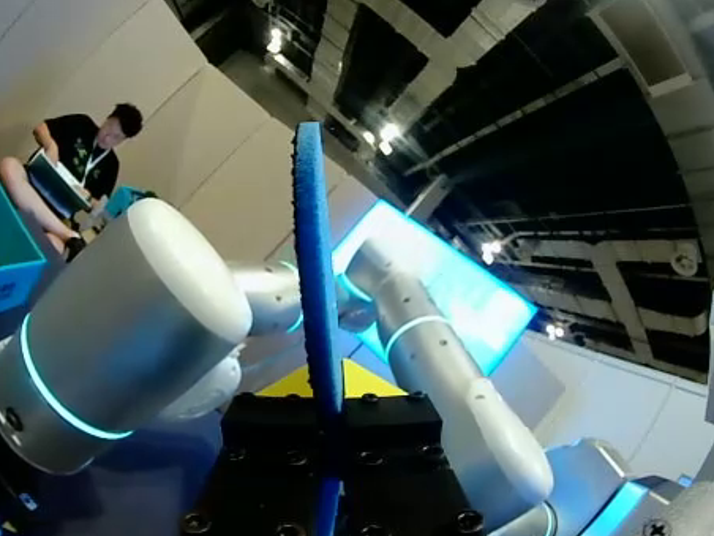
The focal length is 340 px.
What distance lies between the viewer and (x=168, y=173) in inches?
82.56

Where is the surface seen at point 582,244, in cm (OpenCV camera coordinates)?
(415.1, -31.6, 513.6)

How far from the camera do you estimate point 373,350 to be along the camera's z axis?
5.255ft

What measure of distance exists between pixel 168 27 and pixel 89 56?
0.646 meters

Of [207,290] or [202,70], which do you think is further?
[202,70]

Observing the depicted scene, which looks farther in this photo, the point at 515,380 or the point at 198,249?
the point at 515,380

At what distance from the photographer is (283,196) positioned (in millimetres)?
2141

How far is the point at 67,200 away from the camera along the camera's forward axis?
1.083 metres

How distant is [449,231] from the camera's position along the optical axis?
7905mm

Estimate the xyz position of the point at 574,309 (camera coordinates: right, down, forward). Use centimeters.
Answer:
(520.6, 111.3, 677.0)

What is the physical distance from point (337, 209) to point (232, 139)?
3.093 feet

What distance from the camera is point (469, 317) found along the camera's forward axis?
4.841ft

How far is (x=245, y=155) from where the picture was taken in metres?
2.164

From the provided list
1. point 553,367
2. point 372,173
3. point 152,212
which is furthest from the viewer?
point 372,173

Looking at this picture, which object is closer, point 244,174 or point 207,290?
point 207,290

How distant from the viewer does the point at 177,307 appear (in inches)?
4.87

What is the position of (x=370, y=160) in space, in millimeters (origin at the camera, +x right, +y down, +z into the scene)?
(342, -2571, 7751)

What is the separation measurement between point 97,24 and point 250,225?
5.956 ft

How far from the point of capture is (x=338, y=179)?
213.9 cm

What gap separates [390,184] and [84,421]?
26.431 feet

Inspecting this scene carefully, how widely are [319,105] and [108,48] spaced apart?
609.3 cm

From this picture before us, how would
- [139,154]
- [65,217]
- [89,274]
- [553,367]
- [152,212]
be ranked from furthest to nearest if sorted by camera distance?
[553,367] → [139,154] → [65,217] → [152,212] → [89,274]

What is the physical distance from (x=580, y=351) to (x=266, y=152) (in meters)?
3.002
